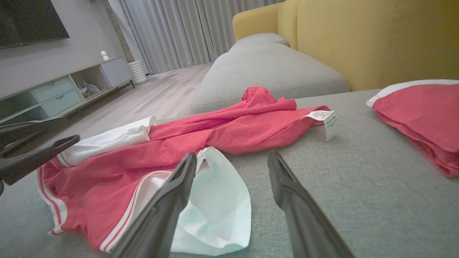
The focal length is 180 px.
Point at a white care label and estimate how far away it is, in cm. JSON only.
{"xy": [324, 115], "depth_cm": 21.9}
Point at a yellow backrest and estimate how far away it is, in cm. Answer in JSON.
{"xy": [386, 40], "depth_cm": 41.8}
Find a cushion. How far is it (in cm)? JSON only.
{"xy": [270, 65], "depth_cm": 69.7}
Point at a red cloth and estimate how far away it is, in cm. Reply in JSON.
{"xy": [260, 124], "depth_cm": 24.5}
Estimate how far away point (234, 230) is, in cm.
15.3
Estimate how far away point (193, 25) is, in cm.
316.8
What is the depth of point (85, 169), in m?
0.23
